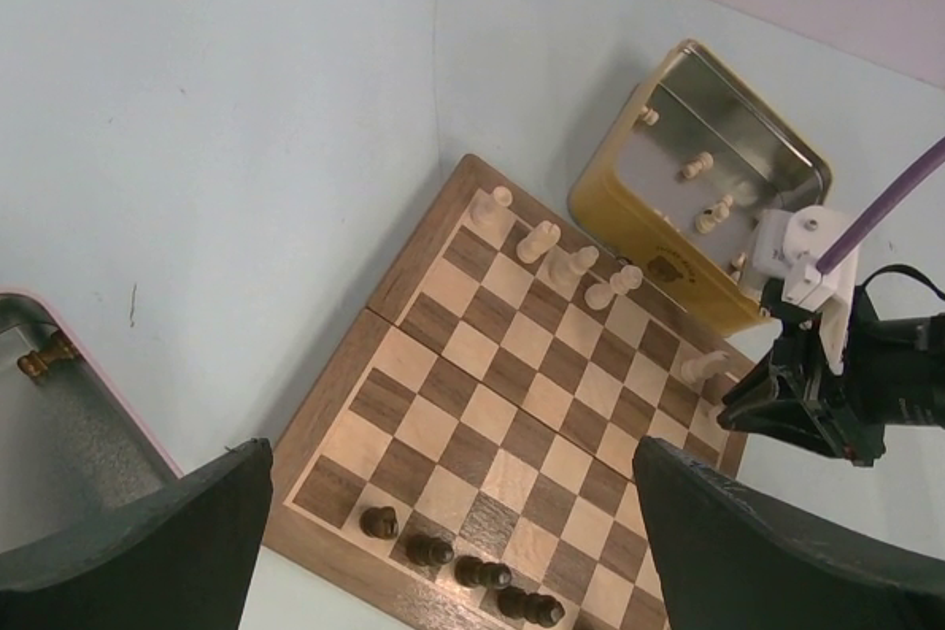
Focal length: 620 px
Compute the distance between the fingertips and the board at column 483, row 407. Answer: 23.4 centimetres
